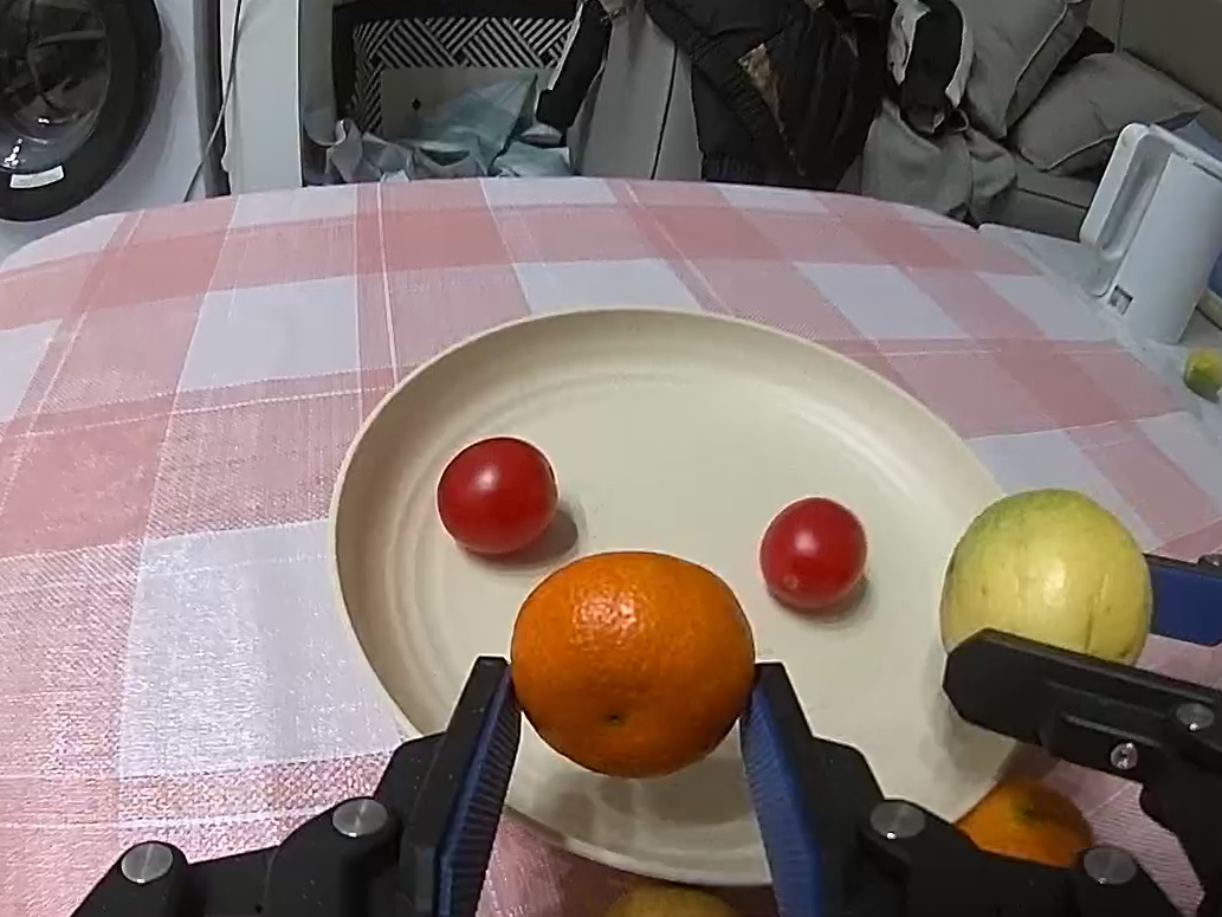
Exceeds 2 cm in width: the round orange at pixel [632, 648]? Format: JSON
Answer: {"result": true}
Is the cream plate at pixel [678, 430] farther from the camera than the wrinkled yellow fruit at pixel [1052, 568], or is it the other way around? Format: JSON
Answer: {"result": "cream plate"}
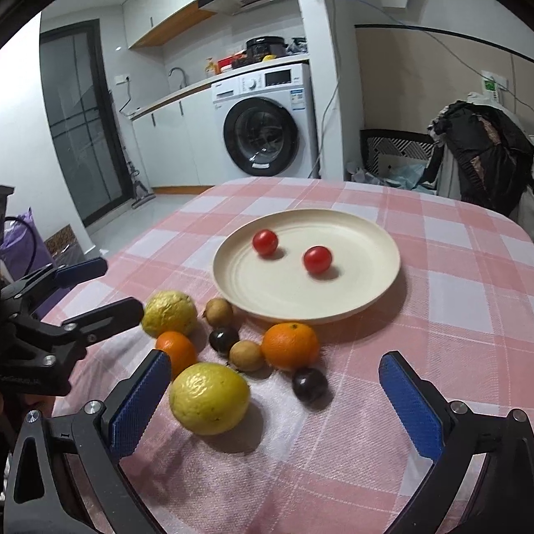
Exceeds 6 cm in width: the orange at pixel [289, 345]? Format: JSON
Answer: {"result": false}
Is the yellow fruit at pixel [210, 395] farther from the camera than the cream plate, or is it the other way around? Format: JSON
Answer: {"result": "cream plate"}
